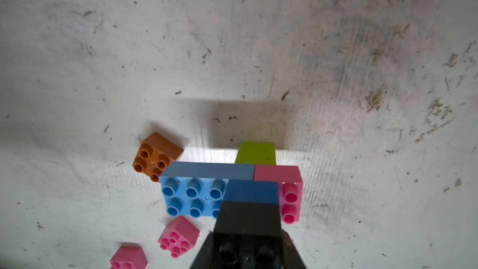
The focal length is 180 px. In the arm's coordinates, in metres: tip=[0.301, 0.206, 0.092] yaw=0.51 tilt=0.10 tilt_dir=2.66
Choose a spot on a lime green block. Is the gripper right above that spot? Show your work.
Lime green block: at (255, 152)
Where the gripper would land: (250, 243)
Gap right in the picture ≈ 0.000 m
Gap up in the picture ≈ 0.019 m
Picture right, in the arm's axes = (cos(yaw), sin(yaw)) = (cos(0.51), sin(0.51)) = (0.873, 0.488)
Picture up, in the arm's axes = (-sin(yaw), cos(yaw)) = (-0.488, 0.873)
Move = gap right · picture right + gap up · picture up = 0.000 · (0.873, 0.488) + 0.019 · (-0.488, 0.873) = (-0.009, 0.017) m
Target = tip + move = (0.301, 0.206) + (-0.009, 0.017) = (0.292, 0.223) m
Length of the move = √((-0.009)² + 0.017²) = 0.019 m
Lined up (within 0.02 m)? 0.019 < 0.02, so yes
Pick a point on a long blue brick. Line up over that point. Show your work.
Long blue brick: at (192, 182)
Where the gripper would land: (250, 243)
Gap right in the picture ≈ -0.040 m
Gap up in the picture ≈ 0.016 m
Picture right, in the arm's axes = (cos(yaw), sin(yaw)) = (cos(0.51), sin(0.51)) = (0.873, 0.488)
Picture up, in the arm's axes = (-sin(yaw), cos(yaw)) = (-0.488, 0.873)
Move = gap right · picture right + gap up · picture up = -0.040 · (0.873, 0.488) + 0.016 · (-0.488, 0.873) = (-0.043, -0.006) m
Target = tip + move = (0.301, 0.206) + (-0.043, -0.006) = (0.258, 0.200) m
Length of the move = √((-0.043)² + (-0.006)²) = 0.043 m
Lined up to begin with (within 0.02 m)? 0.043 ≥ 0.02, so no
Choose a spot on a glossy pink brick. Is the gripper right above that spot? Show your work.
Glossy pink brick: at (128, 262)
Where the gripper would land: (250, 243)
Gap right in the picture ≈ -0.155 m
Gap up in the picture ≈ -0.128 m
Picture right, in the arm's axes = (cos(yaw), sin(yaw)) = (cos(0.51), sin(0.51)) = (0.873, 0.488)
Picture up, in the arm's axes = (-sin(yaw), cos(yaw)) = (-0.488, 0.873)
Move = gap right · picture right + gap up · picture up = -0.155 · (0.873, 0.488) + (-0.128) · (-0.488, 0.873) = (-0.073, -0.187) m
Target = tip + move = (0.301, 0.206) + (-0.073, -0.187) = (0.228, 0.019) m
Length of the move = √((-0.073)² + (-0.187)²) = 0.201 m
Lined up (within 0.02 m)? 0.201 ≥ 0.02, so no
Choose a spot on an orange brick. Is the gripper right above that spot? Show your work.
Orange brick: at (157, 152)
Where the gripper would land: (250, 243)
Gap right in the picture ≈ -0.087 m
Gap up in the picture ≈ 0.015 m
Picture right, in the arm's axes = (cos(yaw), sin(yaw)) = (cos(0.51), sin(0.51)) = (0.873, 0.488)
Picture up, in the arm's axes = (-sin(yaw), cos(yaw)) = (-0.488, 0.873)
Move = gap right · picture right + gap up · picture up = -0.087 · (0.873, 0.488) + 0.015 · (-0.488, 0.873) = (-0.083, -0.029) m
Target = tip + move = (0.301, 0.206) + (-0.083, -0.029) = (0.218, 0.177) m
Length of the move = √((-0.083)² + (-0.029)²) = 0.088 m
Lined up (within 0.02 m)? 0.088 ≥ 0.02, so no
